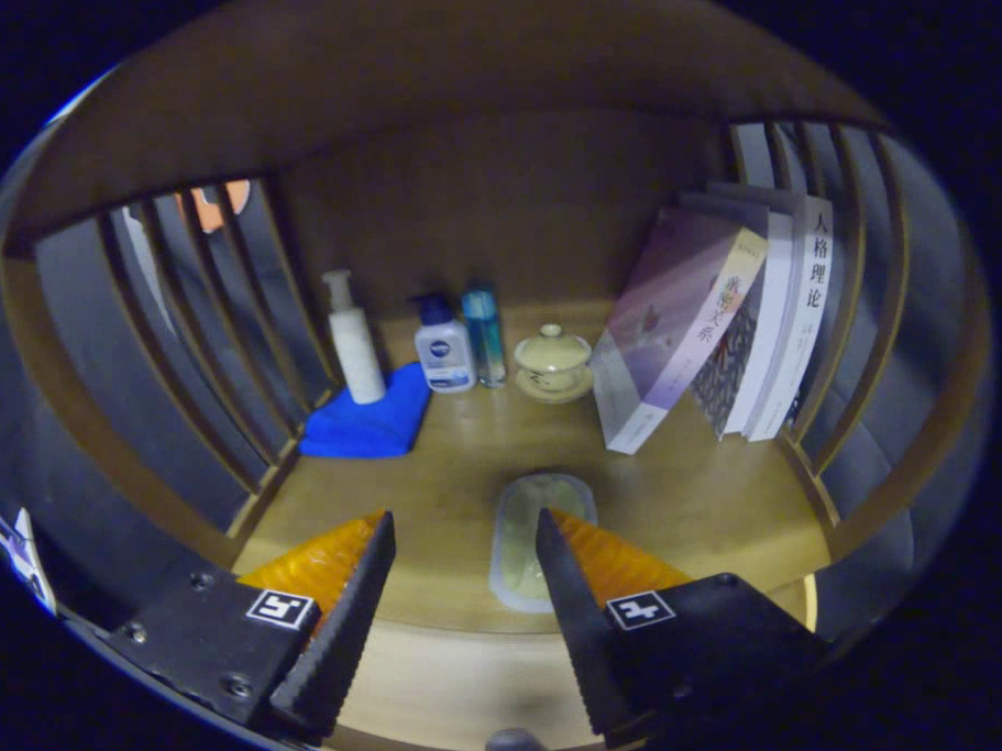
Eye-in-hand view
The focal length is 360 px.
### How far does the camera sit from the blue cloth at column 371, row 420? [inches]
around 14.5 in

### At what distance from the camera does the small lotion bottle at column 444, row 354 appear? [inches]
around 15.4 in

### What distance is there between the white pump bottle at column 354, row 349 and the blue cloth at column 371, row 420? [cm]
around 9.7 cm

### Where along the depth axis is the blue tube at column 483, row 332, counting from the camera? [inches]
around 15.0 in

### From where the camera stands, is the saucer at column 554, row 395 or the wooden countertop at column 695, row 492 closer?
the wooden countertop

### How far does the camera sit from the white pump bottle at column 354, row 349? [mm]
around 391 mm

